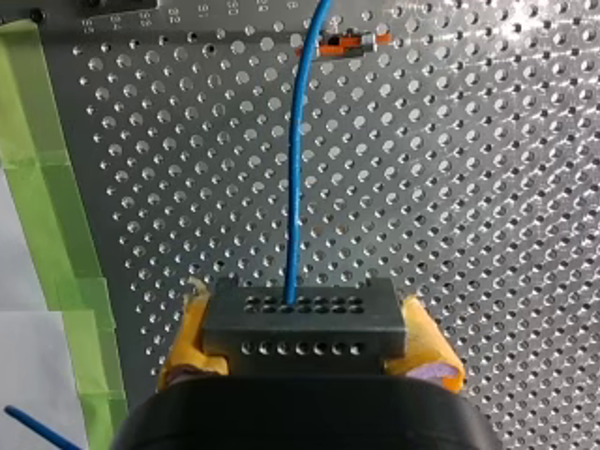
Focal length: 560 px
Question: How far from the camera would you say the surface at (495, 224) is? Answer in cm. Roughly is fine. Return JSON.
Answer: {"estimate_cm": 44}

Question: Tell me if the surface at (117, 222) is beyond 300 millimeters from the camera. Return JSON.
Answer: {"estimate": true}

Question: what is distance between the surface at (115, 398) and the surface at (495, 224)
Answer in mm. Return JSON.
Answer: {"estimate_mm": 350}

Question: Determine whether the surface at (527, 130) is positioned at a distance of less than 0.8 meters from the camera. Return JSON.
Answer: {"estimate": true}

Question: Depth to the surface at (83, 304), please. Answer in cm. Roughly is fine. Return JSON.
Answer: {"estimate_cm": 46}

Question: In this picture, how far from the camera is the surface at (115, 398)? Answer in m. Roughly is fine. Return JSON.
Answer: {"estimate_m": 0.49}

